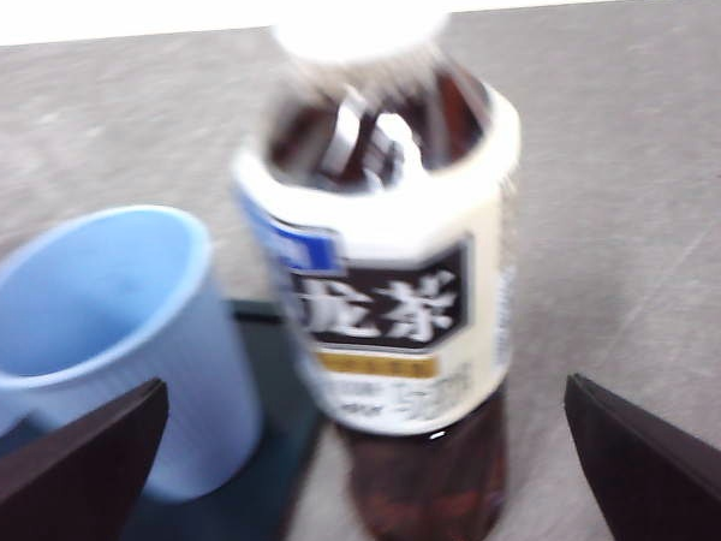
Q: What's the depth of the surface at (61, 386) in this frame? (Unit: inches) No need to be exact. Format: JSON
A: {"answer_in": 6}
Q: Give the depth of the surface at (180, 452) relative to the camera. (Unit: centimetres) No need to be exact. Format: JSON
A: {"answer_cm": 21}
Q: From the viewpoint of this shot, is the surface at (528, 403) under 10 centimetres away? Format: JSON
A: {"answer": false}
